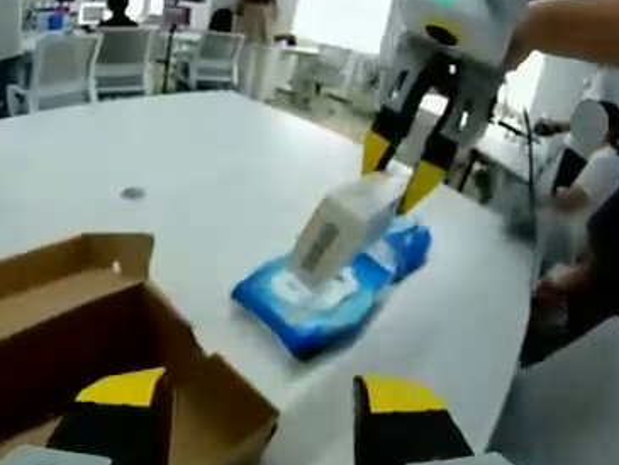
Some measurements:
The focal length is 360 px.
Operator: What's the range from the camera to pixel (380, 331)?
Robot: That's 41.6 centimeters.
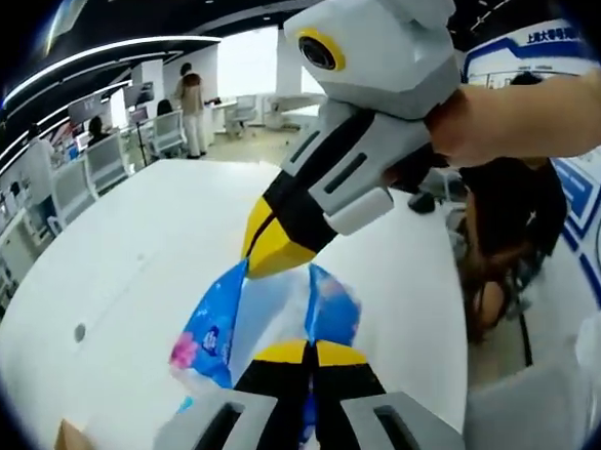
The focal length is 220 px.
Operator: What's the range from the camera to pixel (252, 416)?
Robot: That's 4.2 centimeters.
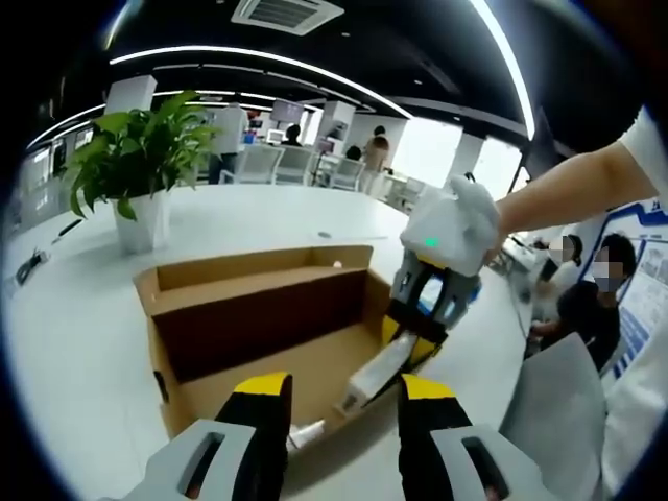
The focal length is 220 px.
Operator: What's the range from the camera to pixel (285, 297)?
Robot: That's 24.9 centimeters.
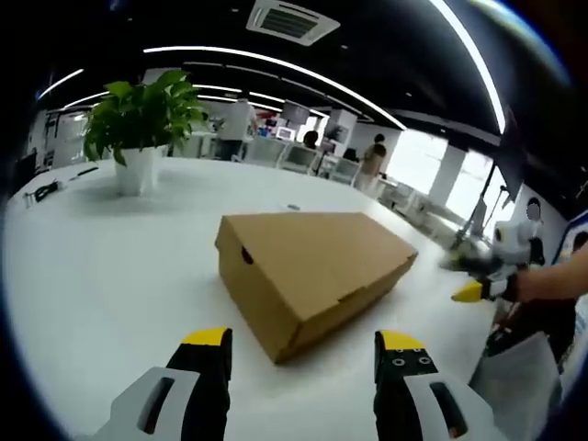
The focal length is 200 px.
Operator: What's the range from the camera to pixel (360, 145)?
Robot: That's 583.0 centimeters.
